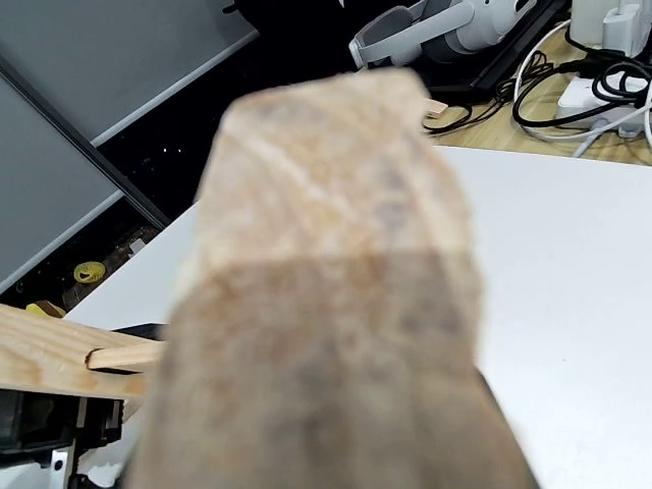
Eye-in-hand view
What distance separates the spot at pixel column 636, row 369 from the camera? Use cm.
19.3 centimeters.

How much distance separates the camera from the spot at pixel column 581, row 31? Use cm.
35.2 centimeters.

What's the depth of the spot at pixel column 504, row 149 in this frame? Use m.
0.361 meters.

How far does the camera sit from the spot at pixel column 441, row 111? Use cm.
44.3 centimeters.

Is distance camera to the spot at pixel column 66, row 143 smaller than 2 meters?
Yes.

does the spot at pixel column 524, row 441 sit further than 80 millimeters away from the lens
Yes.

